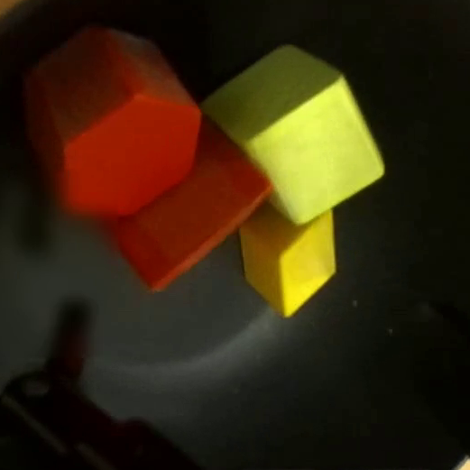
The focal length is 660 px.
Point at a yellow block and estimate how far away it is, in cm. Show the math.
Position in the image: (296, 263)
Edge pixels: (243, 261), (335, 257)
Size in pixels = √((335 − 243)² + (261 − 257)²) = 92 px
Physical size ≈ 2.7 cm
Depth = focal length × physical size / size in pixels = 660 × 2.7 / 92 = 19.4 cm
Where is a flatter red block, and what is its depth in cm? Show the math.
Position in the image: (193, 208)
Edge pixels: (130, 263), (241, 152)
Size in pixels = √((241 − 130)² + (263 − 152)²) = 157 px
Physical size ≈ 3.9 cm
Depth = focal length × physical size / size in pixels = 660 × 3.9 / 157 = 16.4 cm
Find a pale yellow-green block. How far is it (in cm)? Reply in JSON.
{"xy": [315, 150], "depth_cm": 16.3}
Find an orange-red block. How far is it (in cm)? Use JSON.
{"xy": [131, 150], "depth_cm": 14.8}
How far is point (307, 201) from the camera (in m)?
0.169
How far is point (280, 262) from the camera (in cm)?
18.6
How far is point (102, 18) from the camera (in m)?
0.148
